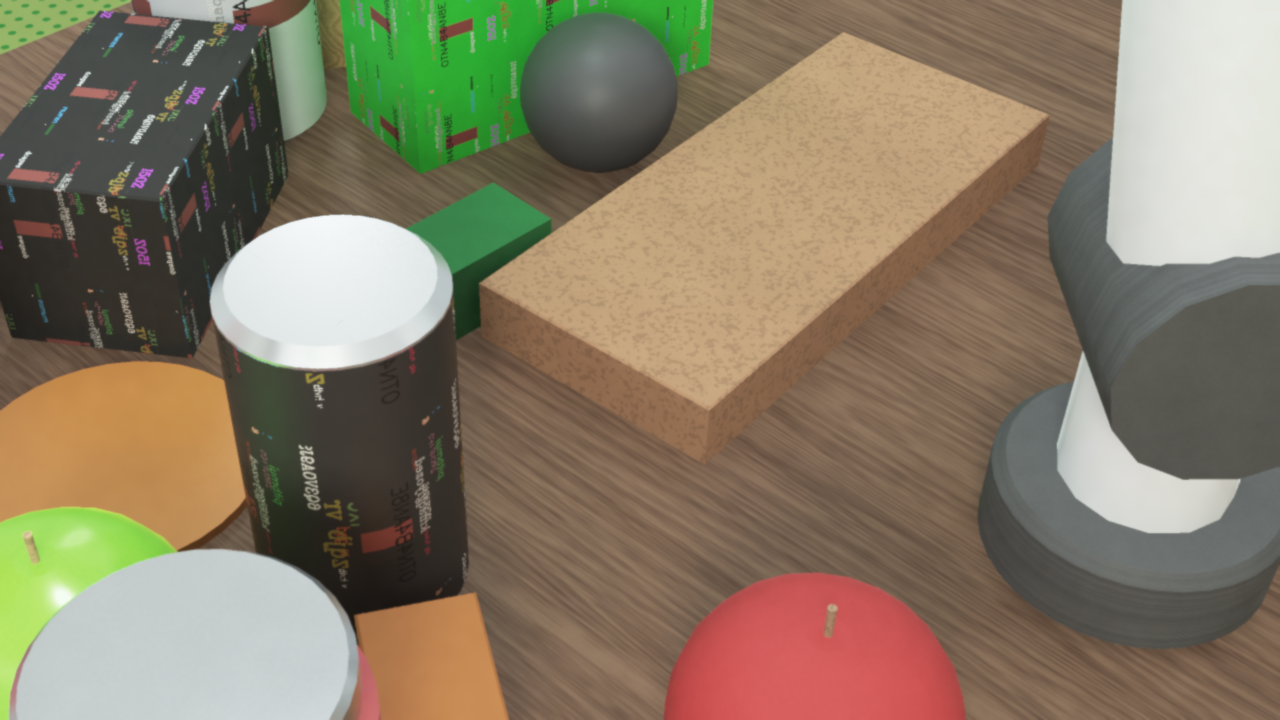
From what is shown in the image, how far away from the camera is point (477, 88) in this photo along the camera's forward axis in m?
0.69

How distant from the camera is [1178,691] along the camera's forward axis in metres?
0.50

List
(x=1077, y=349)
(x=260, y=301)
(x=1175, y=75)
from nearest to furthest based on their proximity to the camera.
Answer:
(x=1175, y=75), (x=260, y=301), (x=1077, y=349)

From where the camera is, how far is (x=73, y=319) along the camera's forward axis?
1.956 ft

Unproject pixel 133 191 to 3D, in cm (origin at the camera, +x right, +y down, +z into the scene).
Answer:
(-17.4, -5.8, 55.7)

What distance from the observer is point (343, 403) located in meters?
0.43

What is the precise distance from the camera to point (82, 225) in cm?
56.6

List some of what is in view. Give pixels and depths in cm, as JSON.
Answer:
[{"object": "box", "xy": [761, 241], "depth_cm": 62.2}, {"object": "can", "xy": [348, 407], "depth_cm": 43.4}]

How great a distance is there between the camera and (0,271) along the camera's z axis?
586mm

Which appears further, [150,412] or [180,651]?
[150,412]

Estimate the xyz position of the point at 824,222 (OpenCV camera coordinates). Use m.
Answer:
(0.072, -0.053, 0.632)

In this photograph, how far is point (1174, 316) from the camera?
42.9cm

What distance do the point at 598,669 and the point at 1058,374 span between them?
8.73 inches

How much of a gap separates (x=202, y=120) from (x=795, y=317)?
22.7 cm

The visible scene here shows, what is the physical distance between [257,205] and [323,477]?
0.772 feet

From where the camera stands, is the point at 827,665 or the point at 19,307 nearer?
the point at 827,665

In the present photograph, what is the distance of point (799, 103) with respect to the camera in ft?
2.29

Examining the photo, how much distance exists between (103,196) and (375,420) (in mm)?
177
